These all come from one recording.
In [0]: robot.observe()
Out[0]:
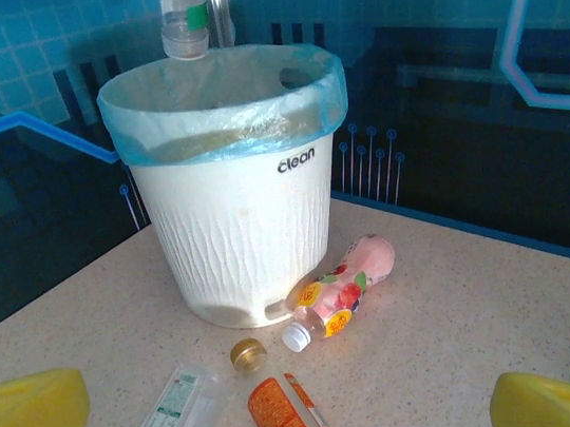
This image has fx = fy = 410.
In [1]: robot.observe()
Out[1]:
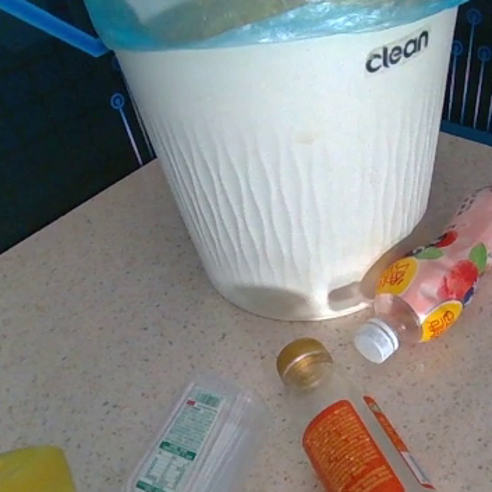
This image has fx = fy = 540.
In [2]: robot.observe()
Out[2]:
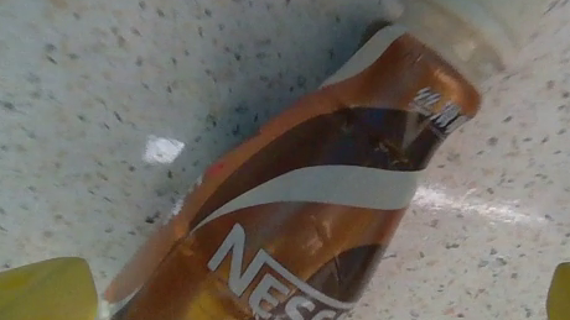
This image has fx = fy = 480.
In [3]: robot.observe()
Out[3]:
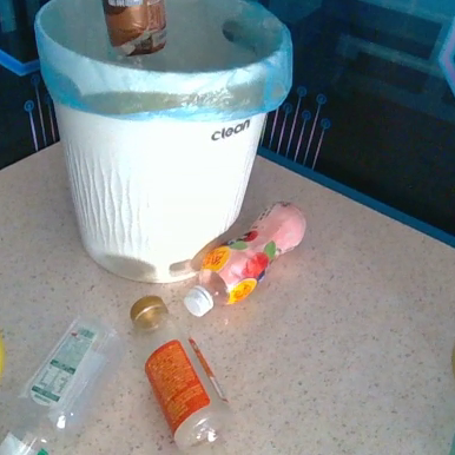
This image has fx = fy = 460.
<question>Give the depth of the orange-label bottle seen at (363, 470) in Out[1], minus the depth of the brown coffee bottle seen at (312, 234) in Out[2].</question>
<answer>0.204 m.</answer>
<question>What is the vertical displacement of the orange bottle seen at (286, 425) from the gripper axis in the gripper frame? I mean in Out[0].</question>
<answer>Down 0.242 m.</answer>
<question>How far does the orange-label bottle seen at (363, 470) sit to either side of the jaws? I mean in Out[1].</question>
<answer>Right 0.016 m.</answer>
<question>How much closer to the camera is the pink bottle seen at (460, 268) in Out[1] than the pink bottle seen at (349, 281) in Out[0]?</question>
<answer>0.083 m.</answer>
